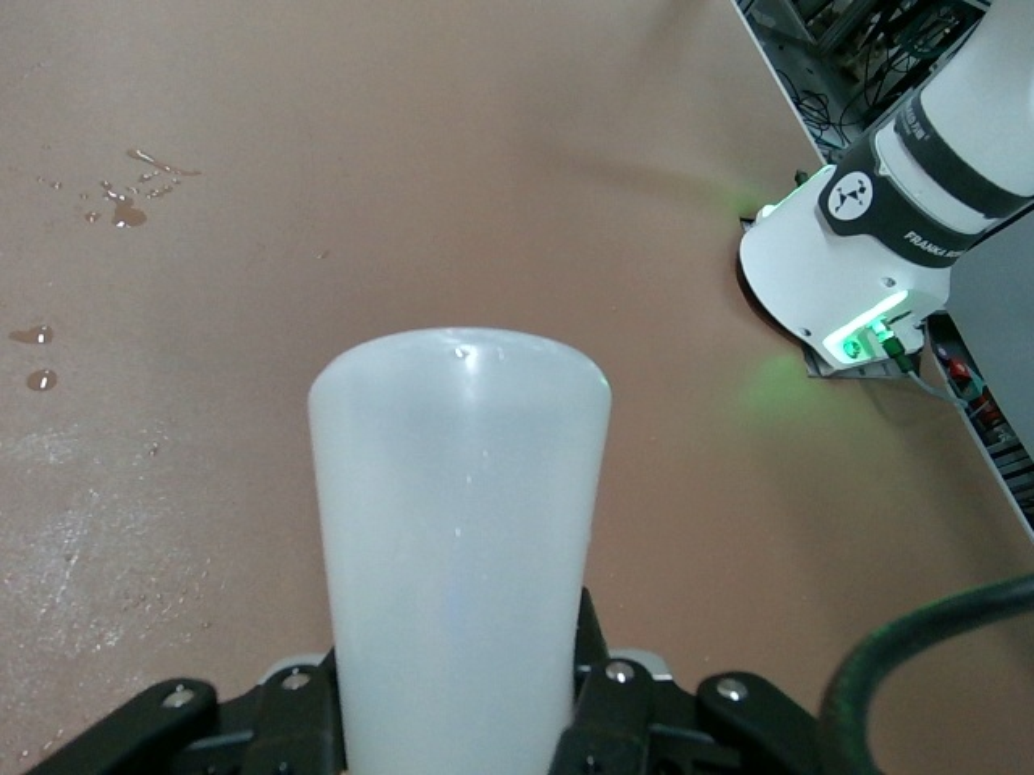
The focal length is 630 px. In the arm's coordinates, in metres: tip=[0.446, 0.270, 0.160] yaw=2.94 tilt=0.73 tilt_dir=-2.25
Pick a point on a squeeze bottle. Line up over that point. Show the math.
Squeeze bottle: at (459, 532)
Spot straight below the gripper: (479, 617)
Gap right in the image ≈ -0.023 m
Gap up in the image ≈ 0.004 m
Image right, in the arm's axes = (cos(yaw), sin(yaw)) = (cos(2.94), sin(2.94)) = (-0.980, 0.200)
Image up, in the arm's axes = (-sin(yaw), cos(yaw)) = (-0.200, -0.980)
Move = gap right × image right + gap up × image up = -0.023 × (-0.980, 0.200) + 0.004 × (-0.200, -0.980) = (0.022, -0.009) m
Target = tip + move = (0.446, 0.270) + (0.022, -0.009) = (0.468, 0.261) m
Distance to move = √(0.022² + (-0.009)²) = 0.024 m
Lined up already (within 0.02 m)? 0.024 ≥ 0.02, so no
